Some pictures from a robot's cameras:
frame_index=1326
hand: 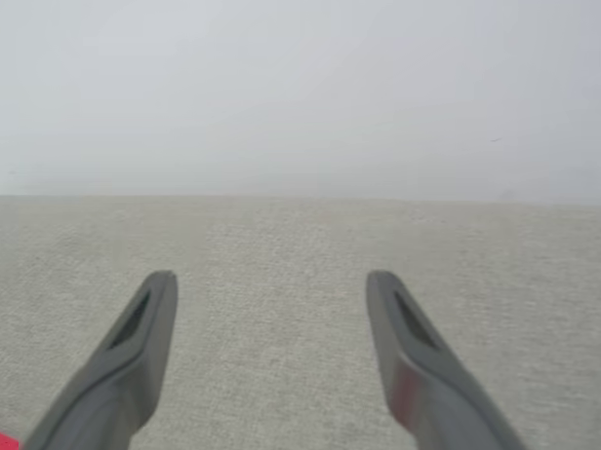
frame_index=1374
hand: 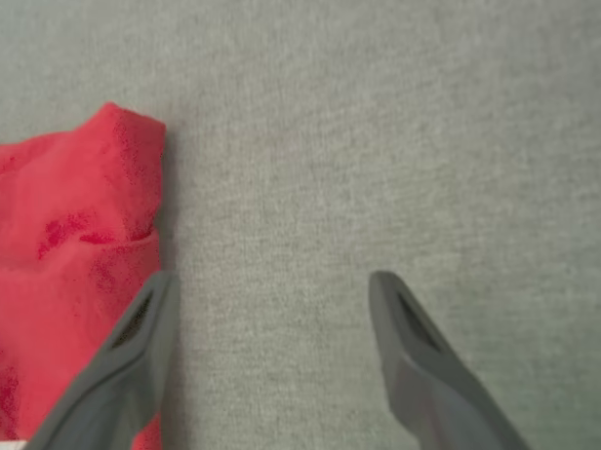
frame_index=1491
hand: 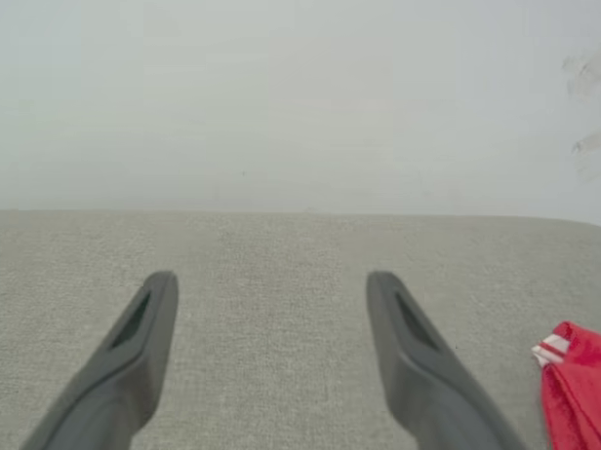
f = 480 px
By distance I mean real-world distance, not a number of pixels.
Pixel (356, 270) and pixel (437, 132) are 31.5 centimetres apart.
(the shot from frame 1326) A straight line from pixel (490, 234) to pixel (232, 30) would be 38.0 centimetres long.
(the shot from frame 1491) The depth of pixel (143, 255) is 39.1 centimetres.
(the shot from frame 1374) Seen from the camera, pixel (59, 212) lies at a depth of 18.2 centimetres.
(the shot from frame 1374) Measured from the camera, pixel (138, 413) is 7.8 centimetres away.
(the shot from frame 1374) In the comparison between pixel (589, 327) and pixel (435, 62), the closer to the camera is pixel (589, 327).
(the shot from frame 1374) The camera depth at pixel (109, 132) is 17.5 centimetres.
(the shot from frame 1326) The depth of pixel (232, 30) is 56.4 centimetres.
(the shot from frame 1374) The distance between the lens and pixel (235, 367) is 15.9 centimetres.
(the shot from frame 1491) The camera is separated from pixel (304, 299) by 34.4 centimetres.
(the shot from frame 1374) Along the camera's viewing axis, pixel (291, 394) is 14.8 centimetres out.
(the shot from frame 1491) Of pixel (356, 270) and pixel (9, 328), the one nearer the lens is pixel (9, 328).
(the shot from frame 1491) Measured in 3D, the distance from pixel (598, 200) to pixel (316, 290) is 50.1 centimetres.
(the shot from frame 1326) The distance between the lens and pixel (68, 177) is 77.2 centimetres.
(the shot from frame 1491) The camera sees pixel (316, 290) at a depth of 35.4 centimetres.
